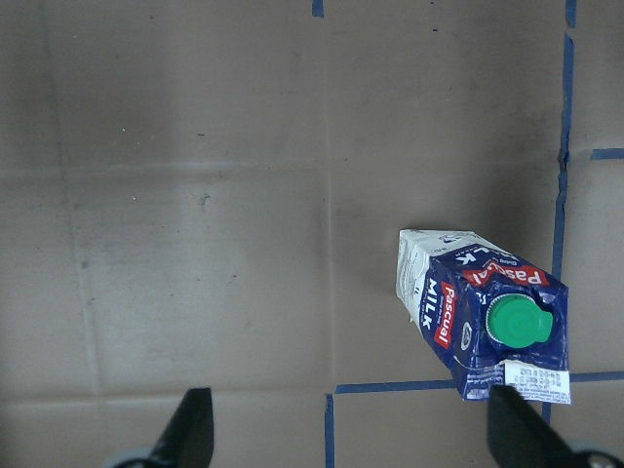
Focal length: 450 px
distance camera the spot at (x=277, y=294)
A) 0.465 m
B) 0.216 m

A

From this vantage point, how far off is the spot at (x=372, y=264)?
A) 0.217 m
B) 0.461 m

B

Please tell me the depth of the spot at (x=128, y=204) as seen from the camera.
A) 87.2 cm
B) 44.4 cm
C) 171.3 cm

B

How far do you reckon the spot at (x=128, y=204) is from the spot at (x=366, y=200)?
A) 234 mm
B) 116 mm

A

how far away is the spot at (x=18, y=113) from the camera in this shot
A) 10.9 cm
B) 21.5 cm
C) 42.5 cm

C

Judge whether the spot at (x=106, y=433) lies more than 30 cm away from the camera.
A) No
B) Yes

B

